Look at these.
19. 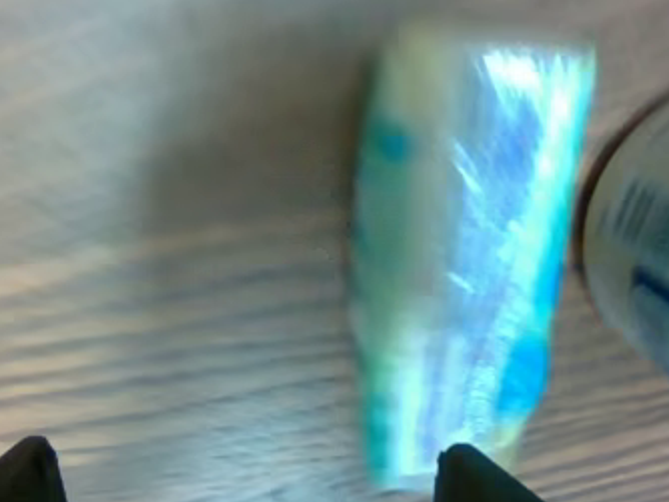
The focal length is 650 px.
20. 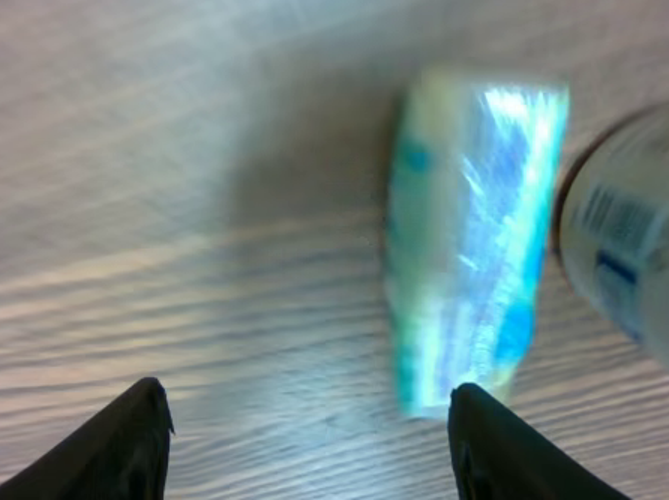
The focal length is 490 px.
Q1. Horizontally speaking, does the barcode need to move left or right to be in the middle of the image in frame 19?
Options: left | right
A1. left

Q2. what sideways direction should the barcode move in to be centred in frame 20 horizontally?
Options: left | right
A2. left

